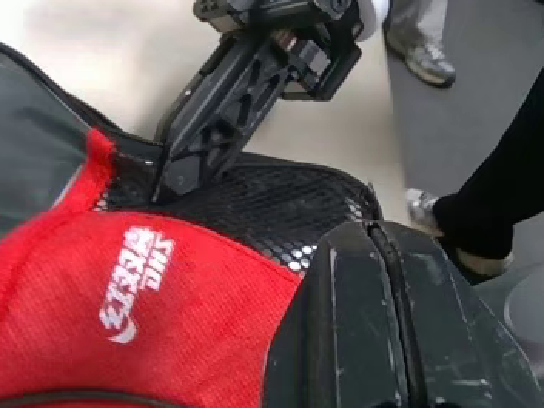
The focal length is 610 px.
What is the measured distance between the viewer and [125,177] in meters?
0.244

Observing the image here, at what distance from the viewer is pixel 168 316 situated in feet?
0.686

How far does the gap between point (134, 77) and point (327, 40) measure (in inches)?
4.73

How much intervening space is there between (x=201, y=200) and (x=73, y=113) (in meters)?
0.063

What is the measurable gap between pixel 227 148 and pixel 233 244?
0.128ft

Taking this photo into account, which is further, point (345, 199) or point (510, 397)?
point (345, 199)

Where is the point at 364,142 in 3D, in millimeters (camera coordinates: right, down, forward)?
(48, -32, 314)

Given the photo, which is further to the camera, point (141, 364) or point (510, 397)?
point (141, 364)

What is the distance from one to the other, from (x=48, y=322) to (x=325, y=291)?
149 millimetres

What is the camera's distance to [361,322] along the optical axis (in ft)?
0.217

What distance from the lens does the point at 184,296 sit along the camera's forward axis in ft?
0.695

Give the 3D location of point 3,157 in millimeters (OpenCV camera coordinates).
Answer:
(-101, -17, 235)

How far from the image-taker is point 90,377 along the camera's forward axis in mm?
200

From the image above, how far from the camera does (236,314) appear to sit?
215mm

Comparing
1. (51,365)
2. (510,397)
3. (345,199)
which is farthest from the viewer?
(345,199)

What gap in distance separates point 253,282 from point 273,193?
0.048 meters

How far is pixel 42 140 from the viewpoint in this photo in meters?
0.243

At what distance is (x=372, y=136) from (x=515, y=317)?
0.177 metres

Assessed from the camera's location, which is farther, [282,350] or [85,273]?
[85,273]

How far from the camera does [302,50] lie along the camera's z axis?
0.753 feet

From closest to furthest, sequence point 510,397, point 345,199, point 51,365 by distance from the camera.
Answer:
point 510,397, point 51,365, point 345,199

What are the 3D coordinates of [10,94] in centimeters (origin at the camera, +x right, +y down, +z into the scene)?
(-10.3, -4.3, 24.6)

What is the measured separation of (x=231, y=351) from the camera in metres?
0.211
